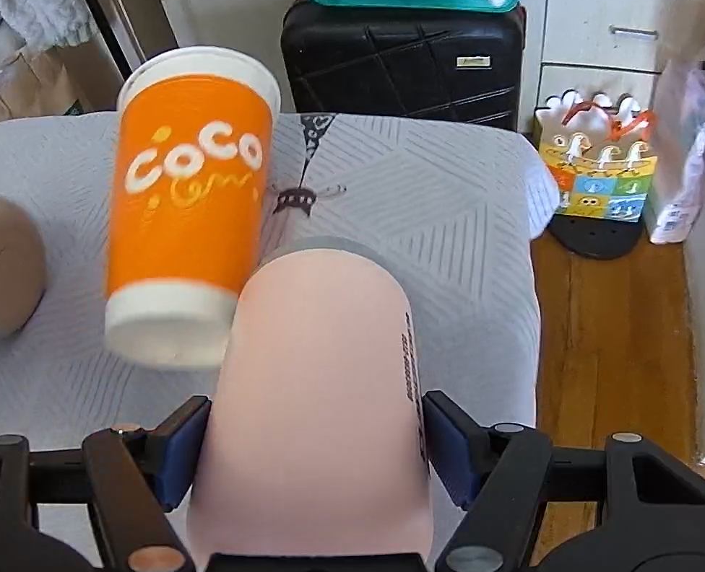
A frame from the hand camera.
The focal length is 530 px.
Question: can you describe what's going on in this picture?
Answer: a black gripper is closed around a smooth pale pink object above a table with a light patterned cloth. a printed cup lies next to it, and part of a brownish round thing shows at the left edge. behind the table there's a black case, some bags, white drawers and a wooden floor.

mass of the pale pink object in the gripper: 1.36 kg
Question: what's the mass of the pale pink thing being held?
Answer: 1.36 kg

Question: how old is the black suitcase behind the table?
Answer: i can't tell how old it is from the photo.

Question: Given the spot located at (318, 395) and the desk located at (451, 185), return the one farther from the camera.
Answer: The desk, I'd say.

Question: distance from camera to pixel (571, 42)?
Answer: Pixel (571, 42) sits about 86.1 cm away.

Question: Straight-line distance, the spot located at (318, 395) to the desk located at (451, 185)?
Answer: Best guess: 18.3 cm.

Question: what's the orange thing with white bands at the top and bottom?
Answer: it's a paper cup with coco written on it.

